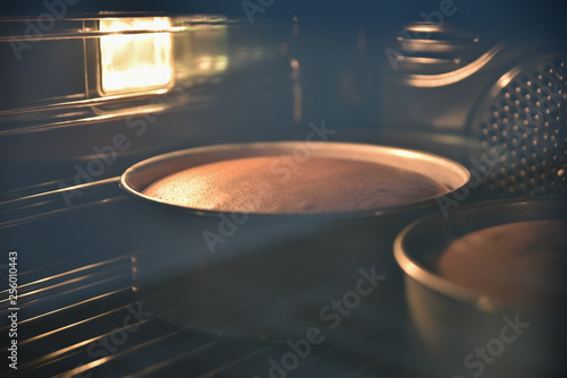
Please identify which of the glowing oven lamp @ 135,56 and the spot at pixel 301,263 is nearest the camera.

spot at pixel 301,263

Please identify which of the chocolate cake @ 293,186 and the round cake pan @ 273,250 is nearest the camera.

round cake pan

How far apart, point to point, are the chocolate cake @ 293,186 and the round cake pan @ 273,250, in metres?

0.124

